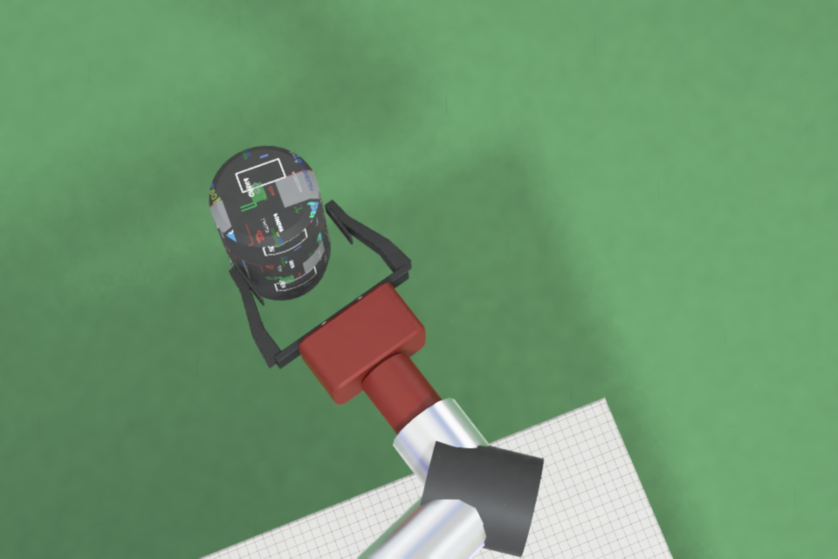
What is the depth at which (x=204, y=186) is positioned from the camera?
2113mm

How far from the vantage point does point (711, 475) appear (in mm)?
2026

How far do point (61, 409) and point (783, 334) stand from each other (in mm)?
944

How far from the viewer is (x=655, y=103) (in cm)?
213.6

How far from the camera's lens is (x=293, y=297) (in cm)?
130.7

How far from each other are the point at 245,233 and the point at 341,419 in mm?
885

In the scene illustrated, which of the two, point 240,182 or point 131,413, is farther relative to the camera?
point 131,413

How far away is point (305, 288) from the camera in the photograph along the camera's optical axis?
1291 mm

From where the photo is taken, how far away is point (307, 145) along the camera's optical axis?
212.5cm

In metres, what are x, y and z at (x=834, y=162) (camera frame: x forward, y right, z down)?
(2.117, 0.557, -0.156)

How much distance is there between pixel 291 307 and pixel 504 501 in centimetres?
96.8

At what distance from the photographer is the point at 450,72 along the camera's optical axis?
7.044 feet

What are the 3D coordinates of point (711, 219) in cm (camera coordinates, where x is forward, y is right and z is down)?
(210.0, 38.9, -7.9)

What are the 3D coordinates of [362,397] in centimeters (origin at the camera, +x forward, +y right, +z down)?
(204.9, -7.3, 15.3)

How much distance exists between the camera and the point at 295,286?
4.186ft

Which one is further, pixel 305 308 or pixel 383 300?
pixel 305 308

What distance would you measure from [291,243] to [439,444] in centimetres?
18.8

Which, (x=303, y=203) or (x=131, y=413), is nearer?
(x=303, y=203)

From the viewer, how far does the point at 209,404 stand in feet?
6.719

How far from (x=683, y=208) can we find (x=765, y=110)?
0.584 ft

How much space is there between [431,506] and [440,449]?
43mm
